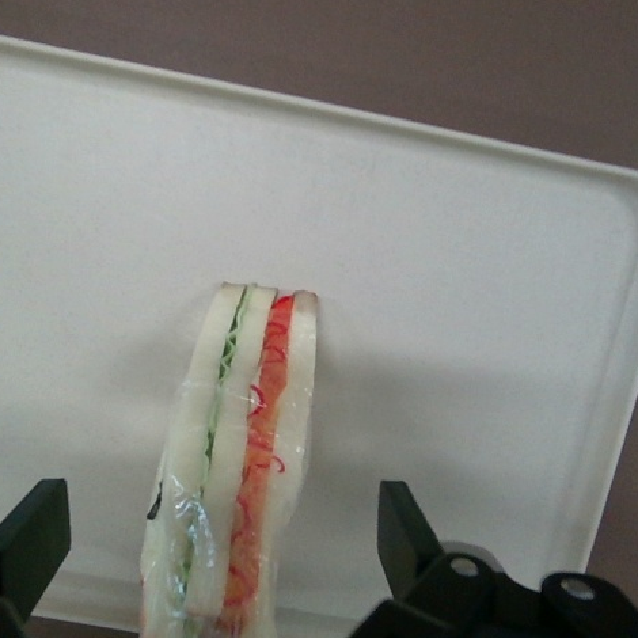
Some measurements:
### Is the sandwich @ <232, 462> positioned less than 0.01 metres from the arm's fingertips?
no

